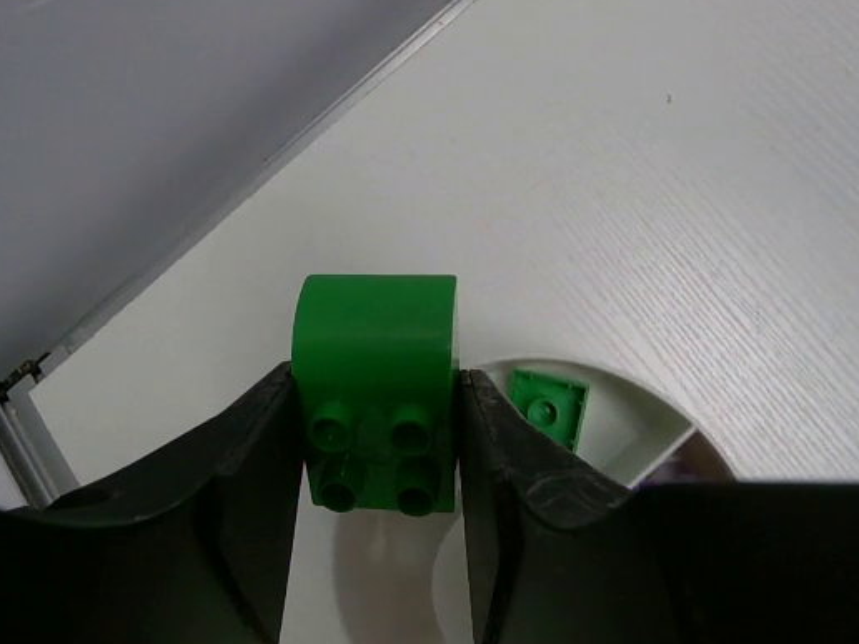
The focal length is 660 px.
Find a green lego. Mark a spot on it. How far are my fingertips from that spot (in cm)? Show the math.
Where the fingertips would meet: at (383, 379), depth: about 14.9 cm
Green lego: at (373, 358), depth: about 13.0 cm
Ahead = object depth - fingertip depth = 13.0 - 14.9 = -1.9 cm
Right of the fingertips: about -0.1 cm
Down from the fingertips: about -0.6 cm
Straight-line distance = sqrt(ahead^2 + right^2 + down^2) = sqrt((-1.9)^2 + (-0.1)^2 + (-0.6)^2) = 2.0 cm
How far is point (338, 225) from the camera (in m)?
0.354
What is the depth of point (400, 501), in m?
0.138
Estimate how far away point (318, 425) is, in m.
0.135
